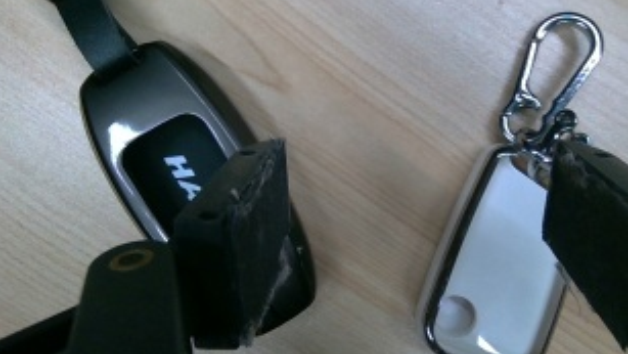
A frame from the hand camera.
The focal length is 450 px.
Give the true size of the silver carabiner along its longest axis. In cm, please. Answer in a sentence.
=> It comes to about 4.6 centimeters.
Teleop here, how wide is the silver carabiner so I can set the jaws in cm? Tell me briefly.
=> Just about 1.8 centimeters.
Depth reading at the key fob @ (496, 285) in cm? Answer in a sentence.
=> It's about 13.5 centimeters away.
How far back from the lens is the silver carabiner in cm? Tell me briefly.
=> Close to 13.8 centimeters.
